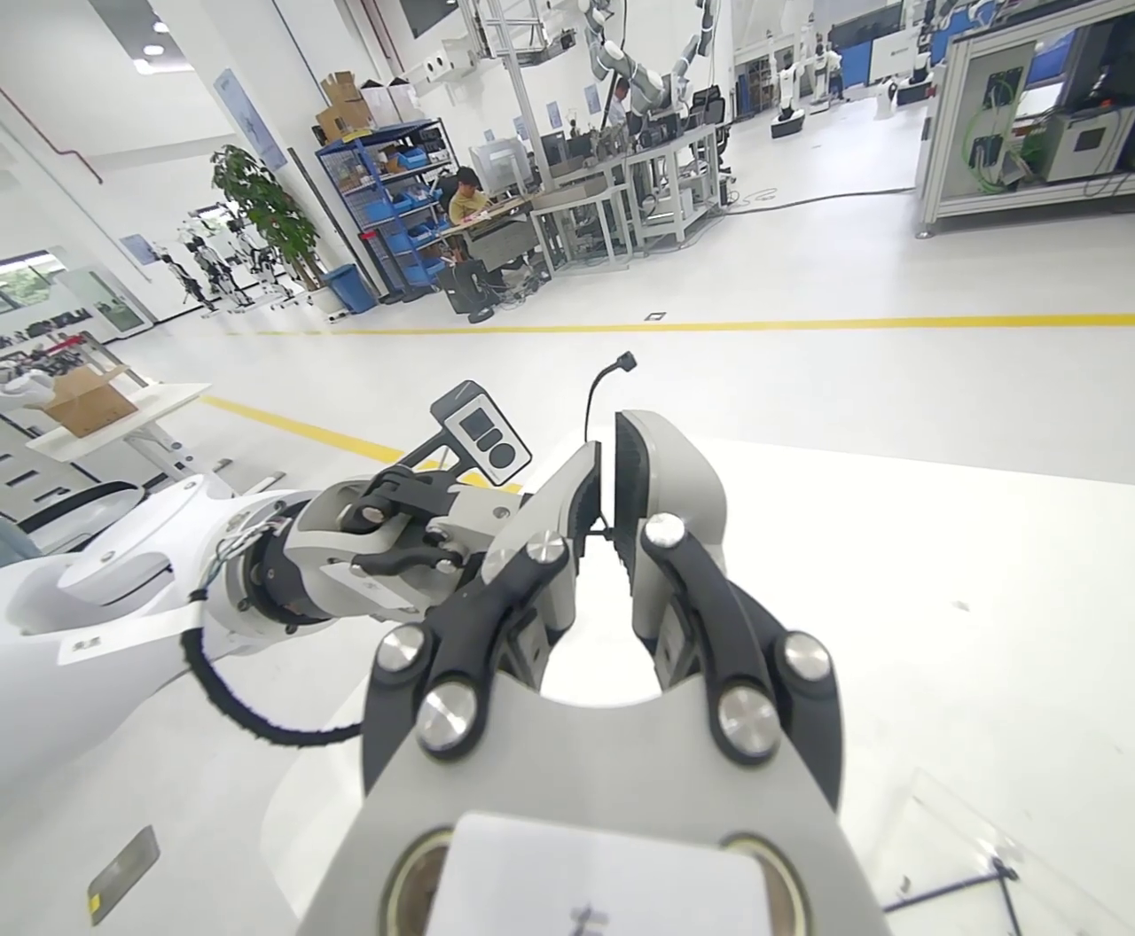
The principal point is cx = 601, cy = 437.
- What are the camera-frame x, y, z coordinates of the potted plant, in cm? The axes are x right, y down, z forward.
= [-377.4, -274.0, 416.0]
- In the camera's frame, with x right, y down, z forward, what is the (x, y, z) position of the small white tag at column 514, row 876 in cm?
= [-1.0, 4.8, 4.3]
